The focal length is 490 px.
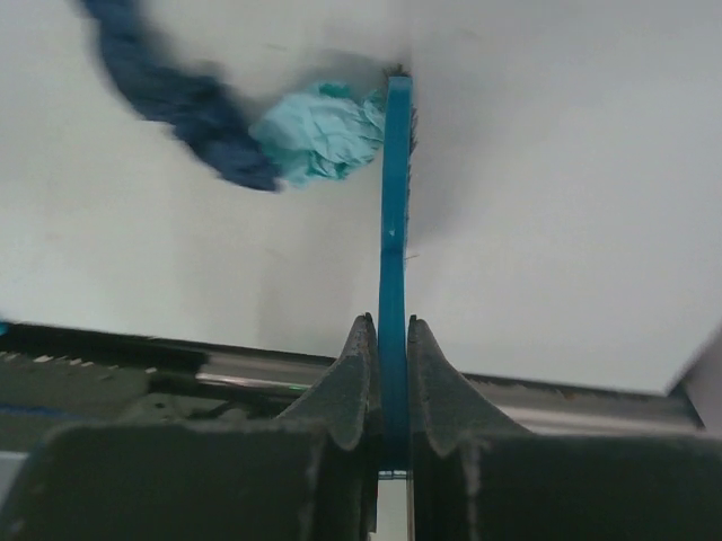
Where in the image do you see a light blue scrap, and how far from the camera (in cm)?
(319,132), 21.1 cm

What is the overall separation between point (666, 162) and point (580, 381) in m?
0.173

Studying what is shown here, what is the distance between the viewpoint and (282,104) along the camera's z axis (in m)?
0.215

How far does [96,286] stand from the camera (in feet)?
0.970

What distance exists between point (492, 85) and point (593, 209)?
89 mm

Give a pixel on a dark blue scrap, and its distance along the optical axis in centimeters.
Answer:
(184, 97), 21.3 centimeters

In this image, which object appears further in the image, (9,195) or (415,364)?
(9,195)

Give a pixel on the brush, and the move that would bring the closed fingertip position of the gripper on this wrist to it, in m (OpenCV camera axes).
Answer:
(395, 213), offset (-0.002, -0.032, -0.019)

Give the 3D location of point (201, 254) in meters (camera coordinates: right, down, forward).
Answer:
(-0.087, -0.009, 0.277)

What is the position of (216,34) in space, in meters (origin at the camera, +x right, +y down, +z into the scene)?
(-0.059, -0.097, 0.203)

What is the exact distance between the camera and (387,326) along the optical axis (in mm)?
121

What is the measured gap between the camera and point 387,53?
8.01 inches

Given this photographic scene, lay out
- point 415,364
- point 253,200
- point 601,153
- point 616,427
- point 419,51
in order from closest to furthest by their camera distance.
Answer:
point 415,364
point 419,51
point 601,153
point 253,200
point 616,427

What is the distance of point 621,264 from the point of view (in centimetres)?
26.8

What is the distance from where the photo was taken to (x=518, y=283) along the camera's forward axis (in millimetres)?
281

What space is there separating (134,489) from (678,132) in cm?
25.9

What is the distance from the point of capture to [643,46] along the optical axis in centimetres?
19.4

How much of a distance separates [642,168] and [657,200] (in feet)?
0.076

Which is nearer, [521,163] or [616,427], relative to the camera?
[521,163]

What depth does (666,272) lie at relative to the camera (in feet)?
0.884
